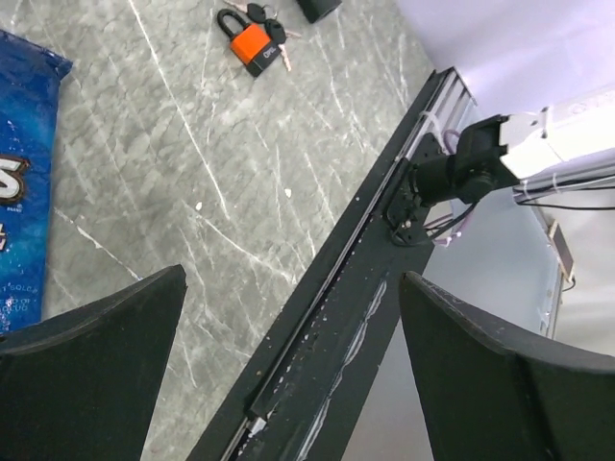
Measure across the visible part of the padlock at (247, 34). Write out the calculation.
Real size ≈ 3.9 cm
Endpoints: (231, 49), (258, 26)
Size in the image = √((258 − 231)² + (49 − 26)²) = 35 px
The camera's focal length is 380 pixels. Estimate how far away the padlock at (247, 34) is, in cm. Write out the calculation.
Depth = focal length × real size / size in the image = 380 × 3.9 / 35 = 42.3 cm
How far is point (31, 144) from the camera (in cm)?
25.1
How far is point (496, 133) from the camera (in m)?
0.44
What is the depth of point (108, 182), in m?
0.31
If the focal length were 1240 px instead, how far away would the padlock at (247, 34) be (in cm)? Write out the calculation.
Depth = focal length × real size / size in the image = 1240 × 3.9 / 35 = 138.2 cm
